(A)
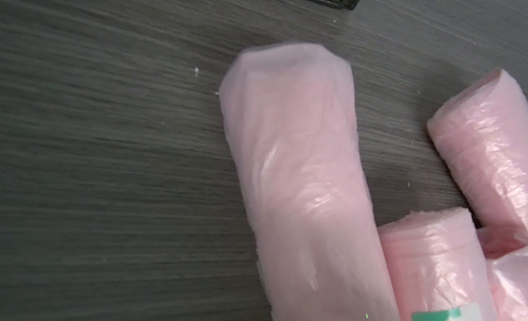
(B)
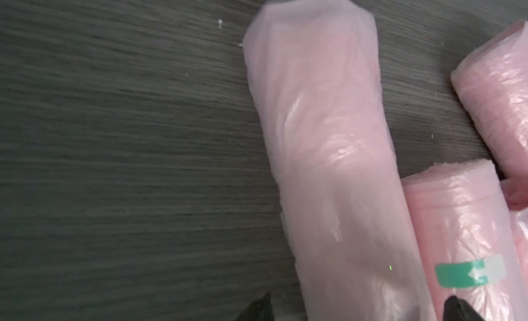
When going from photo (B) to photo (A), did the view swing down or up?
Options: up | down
up
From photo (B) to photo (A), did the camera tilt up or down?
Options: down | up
up
